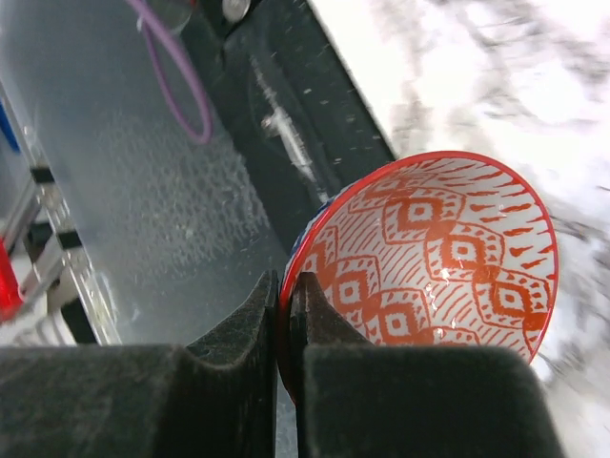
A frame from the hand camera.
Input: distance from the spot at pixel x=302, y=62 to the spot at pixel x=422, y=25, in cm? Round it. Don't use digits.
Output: nine centimetres
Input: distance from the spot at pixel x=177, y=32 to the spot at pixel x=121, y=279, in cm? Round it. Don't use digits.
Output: thirty-four centimetres
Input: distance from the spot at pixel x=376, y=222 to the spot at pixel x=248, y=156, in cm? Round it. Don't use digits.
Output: twenty-one centimetres
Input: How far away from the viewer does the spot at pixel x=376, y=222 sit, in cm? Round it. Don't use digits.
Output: sixteen centimetres
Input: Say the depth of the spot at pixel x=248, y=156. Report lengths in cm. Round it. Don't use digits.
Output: thirty-four centimetres
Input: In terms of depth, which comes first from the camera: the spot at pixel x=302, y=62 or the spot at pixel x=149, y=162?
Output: the spot at pixel x=302, y=62
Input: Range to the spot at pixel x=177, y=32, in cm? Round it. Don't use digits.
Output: thirty-six centimetres
